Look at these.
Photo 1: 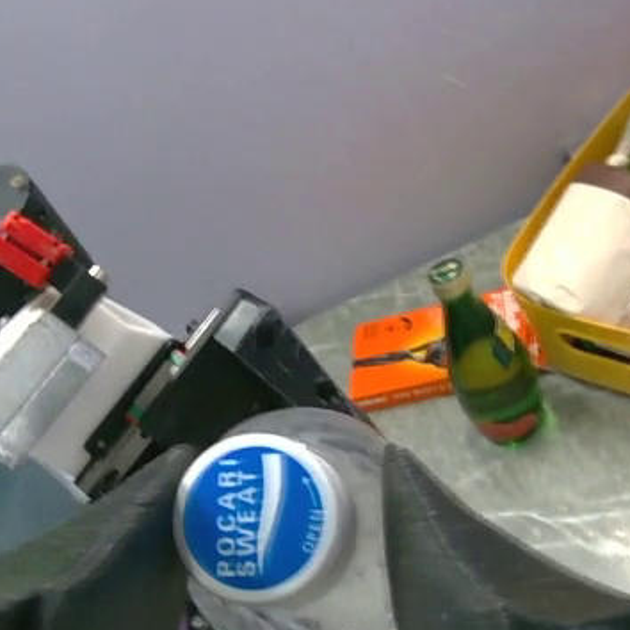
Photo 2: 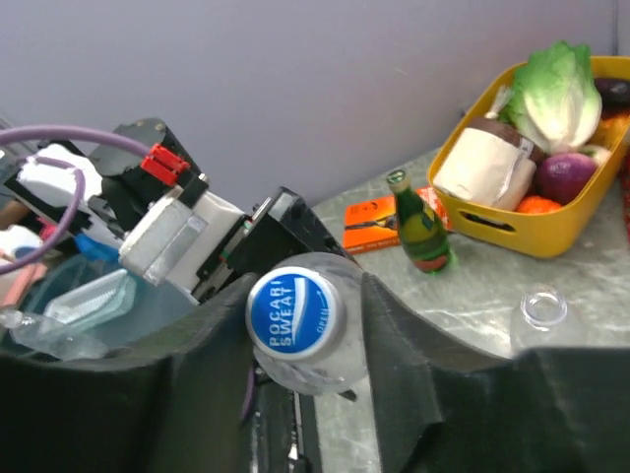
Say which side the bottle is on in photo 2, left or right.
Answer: right
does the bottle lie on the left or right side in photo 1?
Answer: right
